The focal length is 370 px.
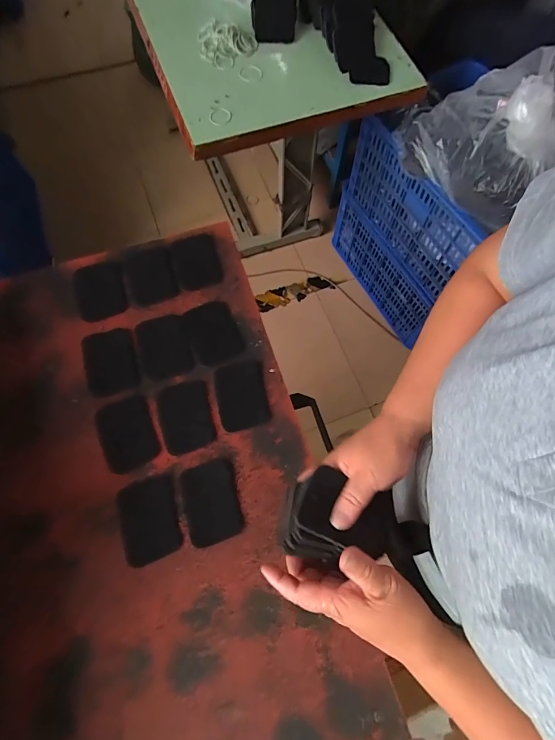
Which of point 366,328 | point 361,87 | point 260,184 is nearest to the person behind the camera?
point 361,87

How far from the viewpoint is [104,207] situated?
1502mm

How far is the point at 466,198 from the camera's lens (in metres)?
0.714

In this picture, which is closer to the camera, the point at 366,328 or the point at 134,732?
the point at 134,732

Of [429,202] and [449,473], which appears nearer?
[449,473]

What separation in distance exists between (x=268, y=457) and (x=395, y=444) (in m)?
0.174

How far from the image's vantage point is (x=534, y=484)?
20.5cm

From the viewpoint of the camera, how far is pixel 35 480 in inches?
17.49

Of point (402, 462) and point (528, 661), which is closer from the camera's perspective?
point (528, 661)

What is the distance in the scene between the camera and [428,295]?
3.559 feet

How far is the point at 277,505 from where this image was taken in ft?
1.451

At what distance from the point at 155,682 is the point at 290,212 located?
4.316 feet

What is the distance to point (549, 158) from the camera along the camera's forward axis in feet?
2.037

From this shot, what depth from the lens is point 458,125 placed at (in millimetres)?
701

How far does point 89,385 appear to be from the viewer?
0.484m

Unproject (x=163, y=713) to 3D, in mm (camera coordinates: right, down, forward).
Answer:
(-114, 347, 386)

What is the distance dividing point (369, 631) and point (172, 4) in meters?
1.170

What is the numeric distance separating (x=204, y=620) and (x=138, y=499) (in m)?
0.150

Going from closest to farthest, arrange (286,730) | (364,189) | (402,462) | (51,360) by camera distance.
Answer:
(402,462) → (286,730) → (51,360) → (364,189)

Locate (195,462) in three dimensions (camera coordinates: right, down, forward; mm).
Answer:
(-100, 113, 458)

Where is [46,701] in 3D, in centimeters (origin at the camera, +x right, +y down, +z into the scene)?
(-23.0, 33.2, 38.7)

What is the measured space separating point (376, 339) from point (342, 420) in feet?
1.126

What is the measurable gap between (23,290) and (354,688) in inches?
24.44
